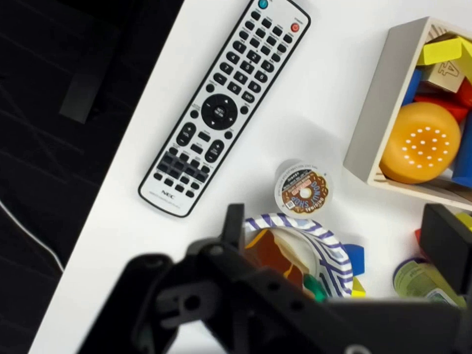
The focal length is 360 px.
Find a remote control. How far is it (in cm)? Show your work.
Position in the image: (274, 22)
Endpoints: (198, 88), (249, 119)
Size in the image = √((249 - 198)² + (119 - 88)²) = 60 px
True size ≈ 5.0 cm
Distance = focal length × true size / size in the image = 360 × 5.0 / 60 = 30.0 cm
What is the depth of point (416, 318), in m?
0.090
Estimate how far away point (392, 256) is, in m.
0.387
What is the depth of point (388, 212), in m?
0.375
